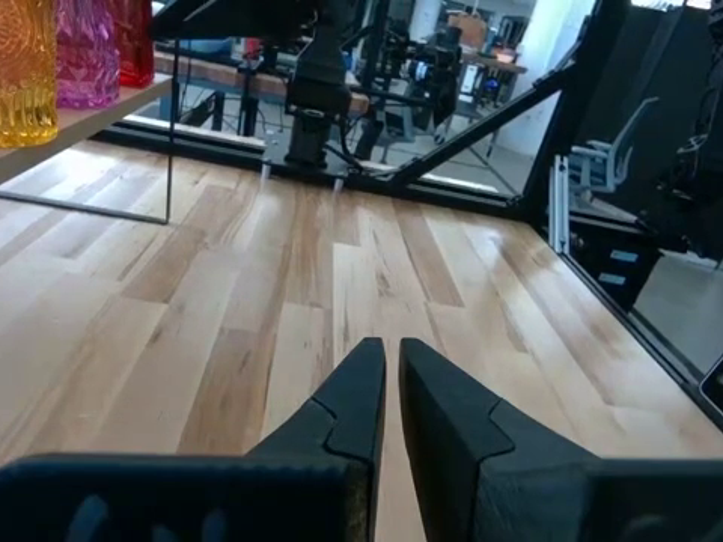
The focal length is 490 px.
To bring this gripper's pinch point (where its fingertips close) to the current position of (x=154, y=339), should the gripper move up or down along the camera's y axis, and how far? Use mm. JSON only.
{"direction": "down", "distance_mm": 28}

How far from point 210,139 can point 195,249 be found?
0.35 m

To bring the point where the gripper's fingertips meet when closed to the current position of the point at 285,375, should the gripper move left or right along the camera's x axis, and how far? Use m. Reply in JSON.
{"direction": "left", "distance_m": 0.061}

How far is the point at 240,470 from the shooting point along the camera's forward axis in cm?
3.5

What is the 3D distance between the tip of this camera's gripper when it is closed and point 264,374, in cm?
24.0

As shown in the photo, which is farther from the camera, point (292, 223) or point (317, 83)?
point (317, 83)

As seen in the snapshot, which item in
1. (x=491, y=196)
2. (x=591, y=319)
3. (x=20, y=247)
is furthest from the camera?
(x=491, y=196)

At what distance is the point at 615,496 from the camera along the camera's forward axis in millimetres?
36

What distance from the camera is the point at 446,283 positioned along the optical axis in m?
0.52

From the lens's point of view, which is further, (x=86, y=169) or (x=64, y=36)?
(x=86, y=169)

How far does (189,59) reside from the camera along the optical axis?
166.4cm

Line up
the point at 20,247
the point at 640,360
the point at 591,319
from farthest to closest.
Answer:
1. the point at 591,319
2. the point at 640,360
3. the point at 20,247

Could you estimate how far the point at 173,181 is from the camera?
24.04 inches

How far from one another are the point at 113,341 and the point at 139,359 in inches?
1.04

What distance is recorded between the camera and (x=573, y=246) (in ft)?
2.65

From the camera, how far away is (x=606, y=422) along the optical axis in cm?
36.9

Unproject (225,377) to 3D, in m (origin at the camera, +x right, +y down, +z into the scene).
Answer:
(-0.090, 0.070, 0.321)

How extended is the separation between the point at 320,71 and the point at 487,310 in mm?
391

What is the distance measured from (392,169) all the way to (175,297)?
1.523 ft

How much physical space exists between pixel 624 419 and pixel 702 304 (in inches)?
136.65

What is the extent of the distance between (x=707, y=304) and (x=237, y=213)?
11.797 ft

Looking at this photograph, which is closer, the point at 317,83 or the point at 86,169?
the point at 86,169

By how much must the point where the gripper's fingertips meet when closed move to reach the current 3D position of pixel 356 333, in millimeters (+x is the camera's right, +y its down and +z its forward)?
(-13, 31, 293)

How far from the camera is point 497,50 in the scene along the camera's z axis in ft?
14.65

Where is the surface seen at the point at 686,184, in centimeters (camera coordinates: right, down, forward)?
(51.9, -13.8, 78.5)

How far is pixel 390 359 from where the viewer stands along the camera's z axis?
0.37 meters

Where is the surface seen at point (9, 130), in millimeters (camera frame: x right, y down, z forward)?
(-150, -60, 204)
